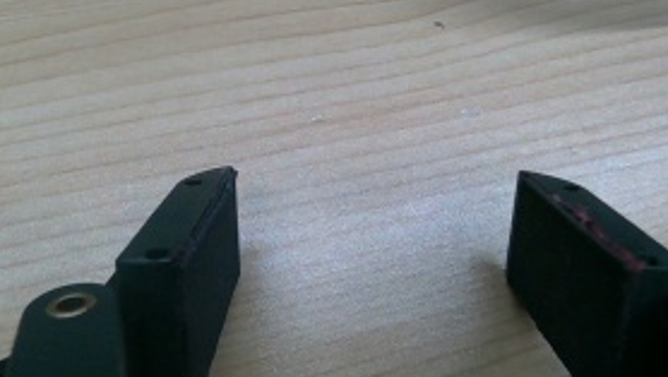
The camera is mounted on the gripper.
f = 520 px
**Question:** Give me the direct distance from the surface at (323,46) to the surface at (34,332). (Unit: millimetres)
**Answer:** approx. 102 millimetres

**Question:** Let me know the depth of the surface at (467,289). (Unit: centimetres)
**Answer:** approx. 10.7 centimetres

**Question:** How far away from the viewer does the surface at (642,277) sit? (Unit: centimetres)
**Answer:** approx. 6.5 centimetres

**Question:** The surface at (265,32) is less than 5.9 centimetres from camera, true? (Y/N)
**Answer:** N

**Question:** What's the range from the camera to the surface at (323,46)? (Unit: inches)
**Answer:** approx. 5.5 inches

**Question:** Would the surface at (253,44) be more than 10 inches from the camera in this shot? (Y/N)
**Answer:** N

